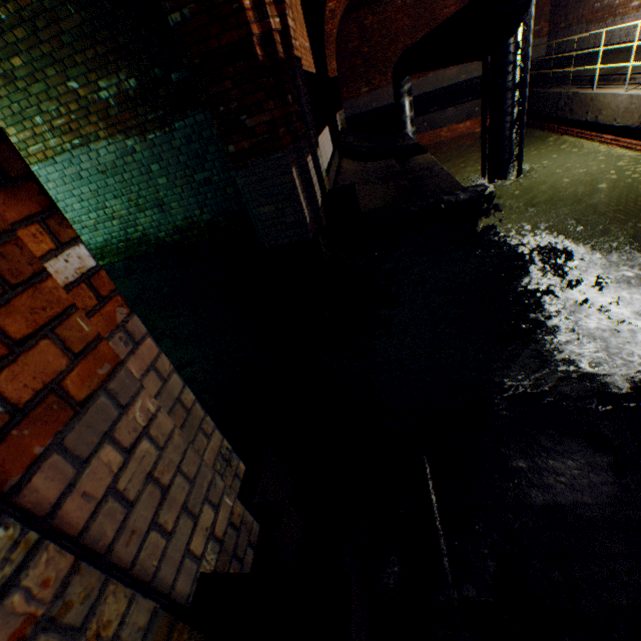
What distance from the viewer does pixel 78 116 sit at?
13.9 ft

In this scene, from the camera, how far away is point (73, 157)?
4.58 metres

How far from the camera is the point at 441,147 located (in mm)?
15023

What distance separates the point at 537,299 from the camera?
1012 cm

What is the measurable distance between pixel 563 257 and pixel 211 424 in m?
13.0

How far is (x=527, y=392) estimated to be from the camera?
6.92 feet

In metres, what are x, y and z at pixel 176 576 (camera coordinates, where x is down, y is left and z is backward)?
(0.74, 0.42, -0.93)

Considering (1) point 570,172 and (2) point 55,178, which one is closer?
(2) point 55,178

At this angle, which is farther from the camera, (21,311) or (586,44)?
(586,44)

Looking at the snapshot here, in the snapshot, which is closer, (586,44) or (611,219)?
(611,219)

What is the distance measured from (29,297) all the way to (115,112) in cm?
487

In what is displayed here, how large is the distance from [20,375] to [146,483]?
0.43 metres

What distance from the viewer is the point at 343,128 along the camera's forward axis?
1216 cm

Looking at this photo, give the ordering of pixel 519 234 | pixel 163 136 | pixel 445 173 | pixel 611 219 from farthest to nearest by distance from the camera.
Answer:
pixel 519 234 → pixel 611 219 → pixel 445 173 → pixel 163 136

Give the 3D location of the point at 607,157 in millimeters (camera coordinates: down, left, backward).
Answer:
(-4384, -7729, -8633)

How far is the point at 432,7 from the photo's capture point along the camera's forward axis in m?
13.9

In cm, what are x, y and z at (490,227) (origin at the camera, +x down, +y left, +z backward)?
(-114, -209, -394)

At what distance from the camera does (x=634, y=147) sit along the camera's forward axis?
770 cm

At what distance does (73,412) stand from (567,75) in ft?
55.7

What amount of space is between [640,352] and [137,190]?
35.5ft

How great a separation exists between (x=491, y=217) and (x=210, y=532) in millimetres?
4346

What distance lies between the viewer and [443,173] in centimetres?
634

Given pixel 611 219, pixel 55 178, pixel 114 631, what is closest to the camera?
pixel 114 631
